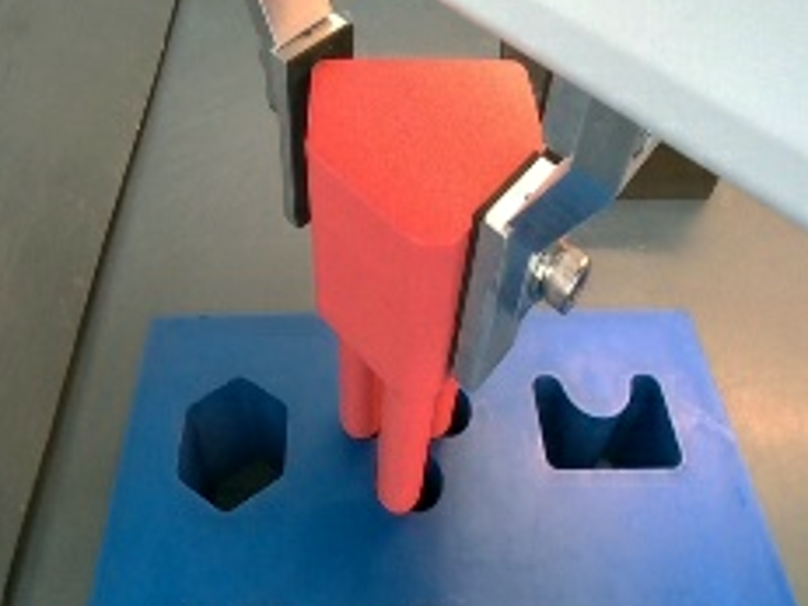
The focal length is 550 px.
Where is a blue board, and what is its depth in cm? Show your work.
Location: (596, 579)
Opposite edges: (103, 567), (778, 567)
Apparent span = 778 − 103 = 675 px
Physical span ≈ 22.3 cm
Depth = focal length × physical span ÷ apparent span = 550 × 22.3 ÷ 675 = 18.2 cm
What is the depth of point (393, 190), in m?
0.117
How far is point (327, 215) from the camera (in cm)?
13.1
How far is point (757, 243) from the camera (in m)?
0.316
